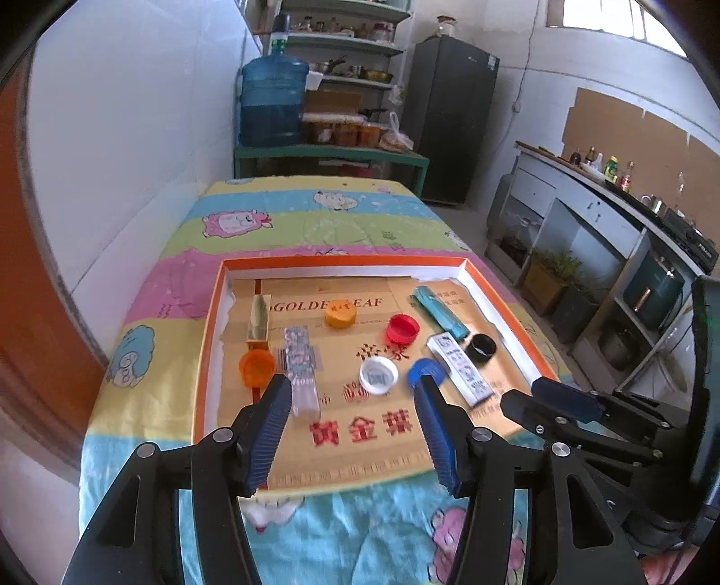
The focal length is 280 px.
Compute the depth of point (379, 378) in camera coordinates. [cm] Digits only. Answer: 21.4
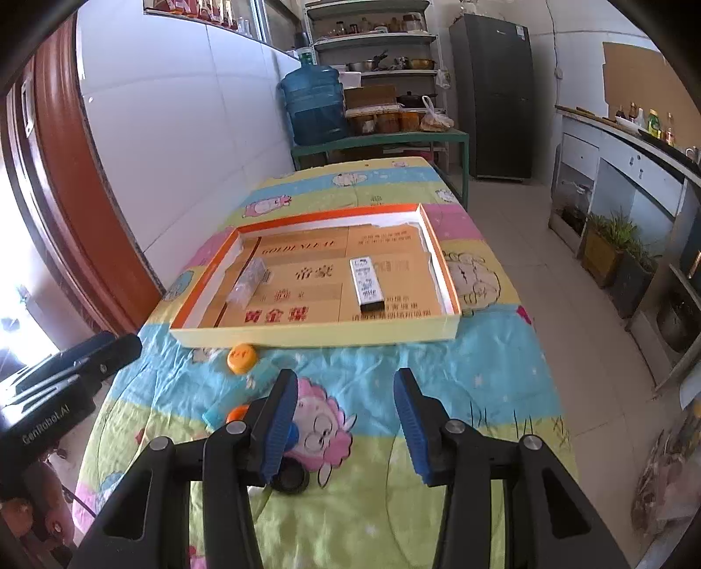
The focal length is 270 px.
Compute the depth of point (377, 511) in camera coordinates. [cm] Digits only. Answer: 13.9
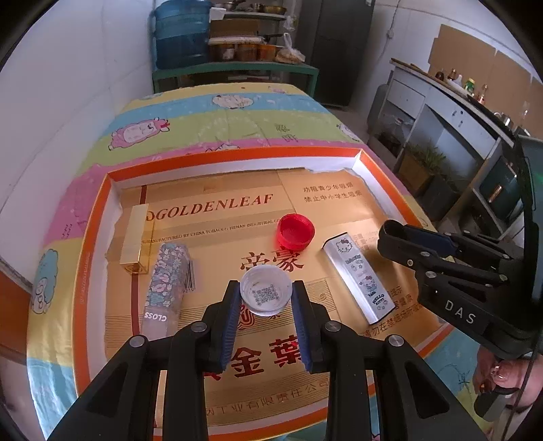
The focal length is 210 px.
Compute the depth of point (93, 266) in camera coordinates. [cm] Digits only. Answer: 12.4
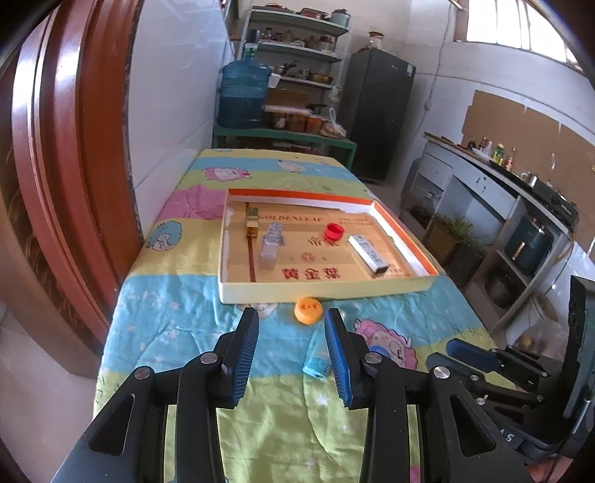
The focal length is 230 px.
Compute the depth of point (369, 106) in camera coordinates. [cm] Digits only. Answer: 181.5
